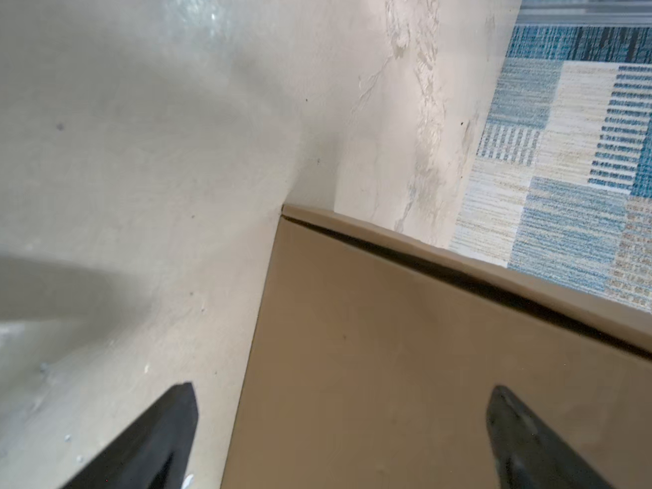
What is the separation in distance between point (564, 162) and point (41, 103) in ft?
2.278

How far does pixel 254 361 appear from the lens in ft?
0.560

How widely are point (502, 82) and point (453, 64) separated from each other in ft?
1.231

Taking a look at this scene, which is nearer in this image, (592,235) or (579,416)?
(579,416)

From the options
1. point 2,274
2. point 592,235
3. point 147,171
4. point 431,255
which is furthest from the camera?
point 592,235

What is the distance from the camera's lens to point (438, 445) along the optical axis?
0.409 feet

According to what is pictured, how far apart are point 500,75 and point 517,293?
2.164 feet

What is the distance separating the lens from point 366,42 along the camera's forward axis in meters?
0.182

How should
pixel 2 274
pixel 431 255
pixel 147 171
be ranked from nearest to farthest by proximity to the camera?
1. pixel 2 274
2. pixel 147 171
3. pixel 431 255

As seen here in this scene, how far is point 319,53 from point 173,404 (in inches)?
5.55

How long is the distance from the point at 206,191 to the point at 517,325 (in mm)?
116

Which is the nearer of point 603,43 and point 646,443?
point 646,443

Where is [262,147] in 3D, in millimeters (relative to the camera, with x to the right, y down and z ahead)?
(-26, -38, 138)

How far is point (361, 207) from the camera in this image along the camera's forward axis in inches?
9.29

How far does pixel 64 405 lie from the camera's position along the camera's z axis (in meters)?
0.104

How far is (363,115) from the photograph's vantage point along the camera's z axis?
20.2 cm

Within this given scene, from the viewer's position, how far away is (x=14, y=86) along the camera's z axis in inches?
2.87

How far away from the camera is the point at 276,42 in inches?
5.04

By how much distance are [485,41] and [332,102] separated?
0.376 metres

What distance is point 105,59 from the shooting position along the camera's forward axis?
8.5 cm

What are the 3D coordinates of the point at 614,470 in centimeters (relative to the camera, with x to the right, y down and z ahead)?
(8.5, 6.1, 9.9)

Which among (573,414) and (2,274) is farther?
(573,414)

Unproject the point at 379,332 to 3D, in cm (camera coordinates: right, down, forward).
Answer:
(2.2, 3.2, 13.6)
